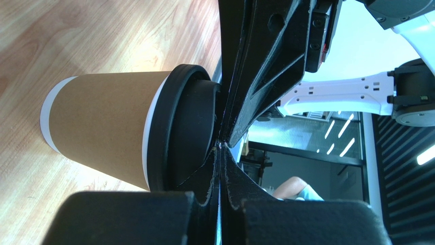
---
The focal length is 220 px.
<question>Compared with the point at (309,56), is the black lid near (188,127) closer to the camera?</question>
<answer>Yes.</answer>
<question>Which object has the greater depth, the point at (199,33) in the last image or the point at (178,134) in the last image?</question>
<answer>The point at (199,33) in the last image, by depth.</answer>
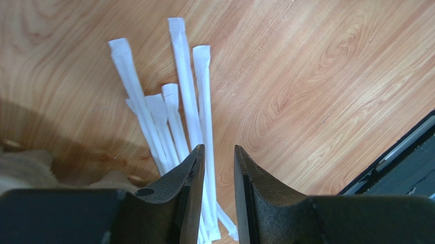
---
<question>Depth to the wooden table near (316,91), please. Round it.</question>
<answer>The depth is 22 centimetres.</answer>
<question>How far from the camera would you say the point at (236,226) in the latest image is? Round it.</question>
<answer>Estimated at 30 centimetres.</answer>
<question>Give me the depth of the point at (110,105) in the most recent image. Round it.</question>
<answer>I'd say 19 centimetres.</answer>
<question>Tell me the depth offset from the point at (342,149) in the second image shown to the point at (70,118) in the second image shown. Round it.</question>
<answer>Depth difference is -8 centimetres.</answer>
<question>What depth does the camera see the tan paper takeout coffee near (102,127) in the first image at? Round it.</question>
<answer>That's 12 centimetres.</answer>
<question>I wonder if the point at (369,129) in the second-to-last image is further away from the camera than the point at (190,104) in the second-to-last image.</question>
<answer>Yes.</answer>
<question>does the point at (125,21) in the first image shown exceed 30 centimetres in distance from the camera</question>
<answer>No.</answer>
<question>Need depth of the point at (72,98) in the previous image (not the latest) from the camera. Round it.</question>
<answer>It's about 13 centimetres away.</answer>
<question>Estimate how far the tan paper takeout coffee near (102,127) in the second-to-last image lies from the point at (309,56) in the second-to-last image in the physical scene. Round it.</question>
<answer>Around 14 centimetres.</answer>
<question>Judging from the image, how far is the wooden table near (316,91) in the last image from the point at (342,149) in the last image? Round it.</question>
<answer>Roughly 10 centimetres.</answer>
